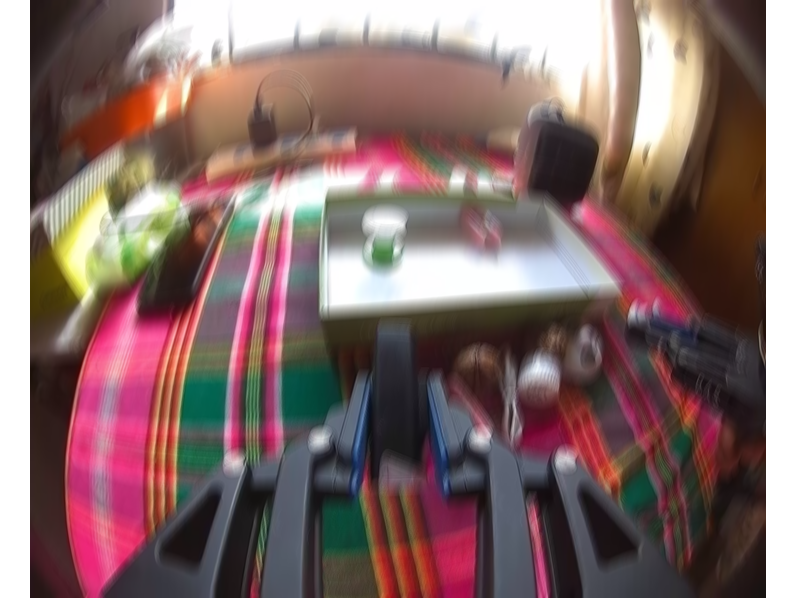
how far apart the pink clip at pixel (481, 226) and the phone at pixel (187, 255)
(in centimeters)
The direct distance between the pink clip at pixel (481, 226) and the phone at pixel (187, 255) works out to 28.8 cm.
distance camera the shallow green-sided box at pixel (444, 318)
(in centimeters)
The distance between the camera and the shallow green-sided box at pixel (444, 318) comes out to 16.5 cm.
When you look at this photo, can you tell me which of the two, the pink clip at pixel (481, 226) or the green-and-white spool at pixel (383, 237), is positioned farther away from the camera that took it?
Between the pink clip at pixel (481, 226) and the green-and-white spool at pixel (383, 237), the one lying at greater depth is the pink clip.
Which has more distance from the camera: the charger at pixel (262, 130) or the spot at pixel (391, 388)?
Between the spot at pixel (391, 388) and the charger at pixel (262, 130), the greater distance from the camera belongs to the charger at pixel (262, 130).
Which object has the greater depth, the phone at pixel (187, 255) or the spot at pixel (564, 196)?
Of the phone at pixel (187, 255) and the spot at pixel (564, 196), the more remote from the camera is the spot at pixel (564, 196).
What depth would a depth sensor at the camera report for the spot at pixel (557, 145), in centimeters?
Along the camera's viewing axis, the spot at pixel (557, 145) is 26.2 cm out.
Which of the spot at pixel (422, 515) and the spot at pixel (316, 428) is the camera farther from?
Of the spot at pixel (422, 515) and the spot at pixel (316, 428), the one sitting further away is the spot at pixel (316, 428).
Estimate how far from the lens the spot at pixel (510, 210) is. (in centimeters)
In this image, the depth of the spot at pixel (510, 210) is roughly 27.9 cm.
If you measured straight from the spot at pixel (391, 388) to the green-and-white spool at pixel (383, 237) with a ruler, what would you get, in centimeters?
Straight-line distance, the spot at pixel (391, 388) to the green-and-white spool at pixel (383, 237): 13.9 cm.
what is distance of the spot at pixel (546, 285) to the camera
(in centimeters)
In this image, the depth of the spot at pixel (546, 285) is roughly 22.7 cm.
